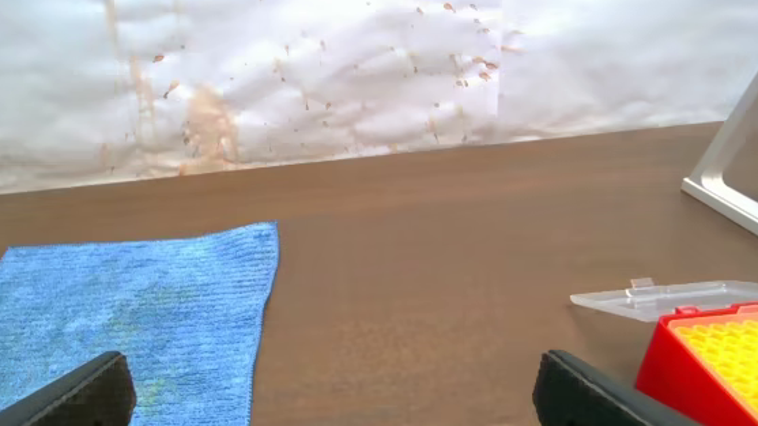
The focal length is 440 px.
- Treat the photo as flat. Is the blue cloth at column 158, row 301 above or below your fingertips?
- above
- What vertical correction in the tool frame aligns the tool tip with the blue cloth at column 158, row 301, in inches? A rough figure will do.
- 6 in down
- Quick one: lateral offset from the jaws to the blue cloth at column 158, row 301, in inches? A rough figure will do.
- 6 in left
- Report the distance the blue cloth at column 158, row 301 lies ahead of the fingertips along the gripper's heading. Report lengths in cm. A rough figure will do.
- 22 cm
